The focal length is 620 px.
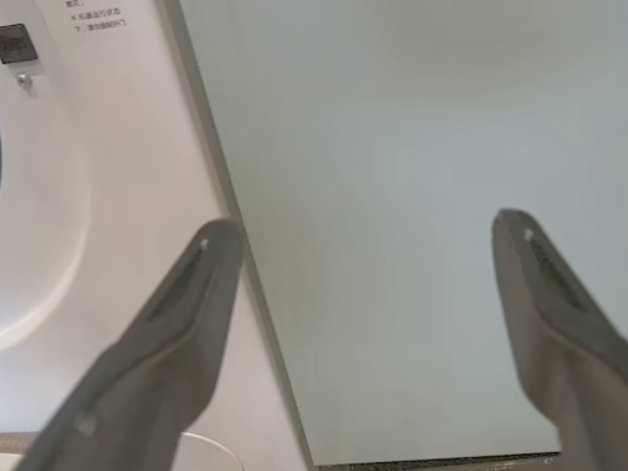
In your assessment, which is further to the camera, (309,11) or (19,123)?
(19,123)

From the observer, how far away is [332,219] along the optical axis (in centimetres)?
40.2

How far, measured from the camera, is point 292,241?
0.416 m

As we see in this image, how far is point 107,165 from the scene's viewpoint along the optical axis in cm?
39.0

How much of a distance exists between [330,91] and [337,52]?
0.024 meters

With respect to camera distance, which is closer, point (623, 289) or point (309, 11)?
point (309, 11)

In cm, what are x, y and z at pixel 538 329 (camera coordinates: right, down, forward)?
(2.9, 1.2, 8.1)

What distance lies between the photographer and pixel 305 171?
1.251 ft

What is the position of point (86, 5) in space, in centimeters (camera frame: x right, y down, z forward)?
(-12.1, -12.2, 32.6)

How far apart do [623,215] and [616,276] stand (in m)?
0.053

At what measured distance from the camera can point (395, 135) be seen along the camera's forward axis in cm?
36.0

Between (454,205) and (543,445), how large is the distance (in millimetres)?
268

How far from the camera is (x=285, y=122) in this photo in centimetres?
36.1

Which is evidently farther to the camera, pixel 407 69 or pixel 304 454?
pixel 304 454

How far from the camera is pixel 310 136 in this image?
0.365m

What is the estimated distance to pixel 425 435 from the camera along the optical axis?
0.534 meters

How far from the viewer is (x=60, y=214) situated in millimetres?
437

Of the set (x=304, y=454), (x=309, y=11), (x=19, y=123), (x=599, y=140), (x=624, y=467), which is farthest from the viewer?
(x=304, y=454)

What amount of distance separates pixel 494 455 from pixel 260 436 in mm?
200

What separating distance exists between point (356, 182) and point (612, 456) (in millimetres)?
320

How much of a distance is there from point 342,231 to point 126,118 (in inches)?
5.92

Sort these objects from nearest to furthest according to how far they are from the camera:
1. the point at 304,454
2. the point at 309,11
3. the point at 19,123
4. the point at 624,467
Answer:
1. the point at 624,467
2. the point at 309,11
3. the point at 19,123
4. the point at 304,454

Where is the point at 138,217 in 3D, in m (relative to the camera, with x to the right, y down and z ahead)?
(-0.113, -0.012, 0.413)
